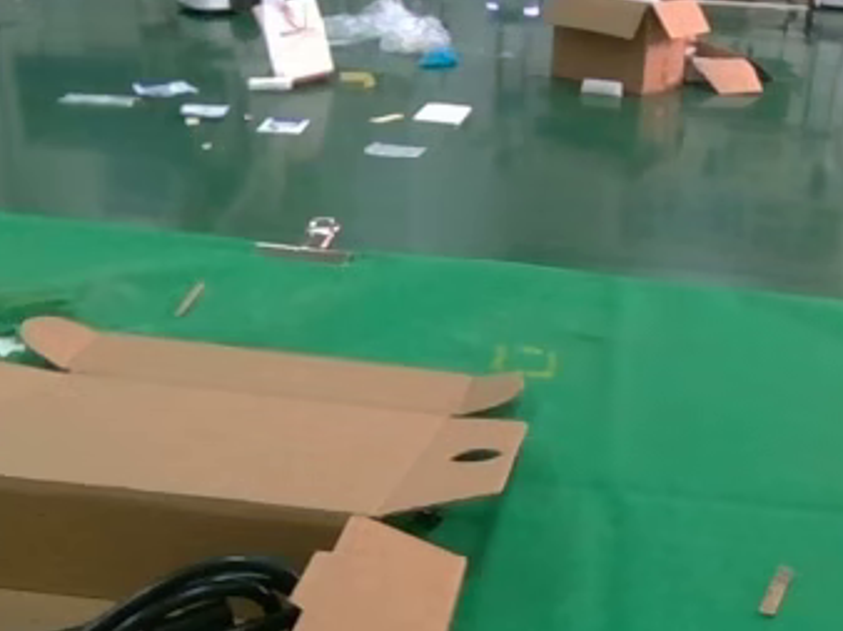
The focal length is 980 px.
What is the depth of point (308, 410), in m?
0.54
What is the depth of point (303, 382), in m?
0.58
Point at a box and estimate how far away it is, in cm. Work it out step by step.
Pixel: (627, 41)
Endpoints: (555, 37), (686, 49)
Span in the image = √((686 - 555)² + (49 - 37)²) = 132 px
Physical span ≈ 56.1 cm
Depth = focal length · physical span / span in the image = 980 · 56.1 / 132 = 416.5 cm
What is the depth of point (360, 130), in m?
3.47
